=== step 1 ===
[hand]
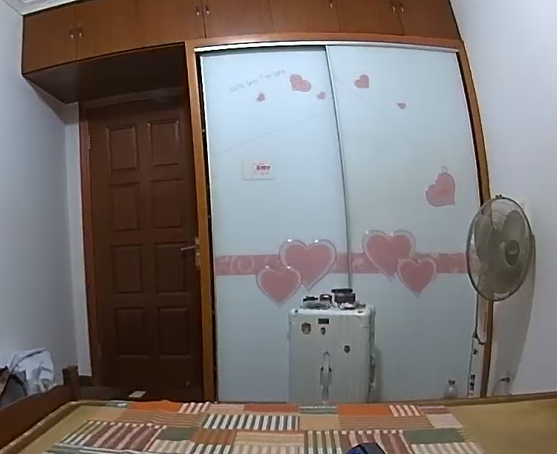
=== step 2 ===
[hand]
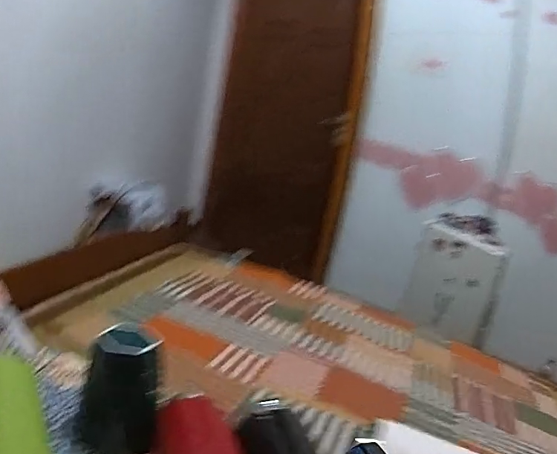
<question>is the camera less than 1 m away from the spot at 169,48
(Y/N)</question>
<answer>N</answer>
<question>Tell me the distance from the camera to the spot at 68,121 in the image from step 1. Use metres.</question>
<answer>around 2.98 m</answer>
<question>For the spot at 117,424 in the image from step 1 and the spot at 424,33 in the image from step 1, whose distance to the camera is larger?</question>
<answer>the spot at 424,33 in the image from step 1</answer>
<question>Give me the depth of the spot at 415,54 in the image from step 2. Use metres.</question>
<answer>around 2.02 m</answer>
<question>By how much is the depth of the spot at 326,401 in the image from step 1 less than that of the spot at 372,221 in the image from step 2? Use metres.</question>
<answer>0.29 m</answer>
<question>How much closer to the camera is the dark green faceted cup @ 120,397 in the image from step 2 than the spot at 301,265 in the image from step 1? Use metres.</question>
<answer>2.03 m</answer>
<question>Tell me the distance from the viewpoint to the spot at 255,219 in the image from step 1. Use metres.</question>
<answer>around 2.36 m</answer>
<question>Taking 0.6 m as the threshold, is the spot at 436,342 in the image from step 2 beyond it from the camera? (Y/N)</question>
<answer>Y</answer>
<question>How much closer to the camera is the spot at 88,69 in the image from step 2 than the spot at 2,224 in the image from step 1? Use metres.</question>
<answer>0.33 m</answer>
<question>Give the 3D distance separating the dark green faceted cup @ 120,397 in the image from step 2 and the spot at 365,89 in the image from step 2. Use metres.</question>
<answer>around 2.05 m</answer>
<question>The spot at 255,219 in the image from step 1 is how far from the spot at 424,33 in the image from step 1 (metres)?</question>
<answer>around 1.48 m</answer>
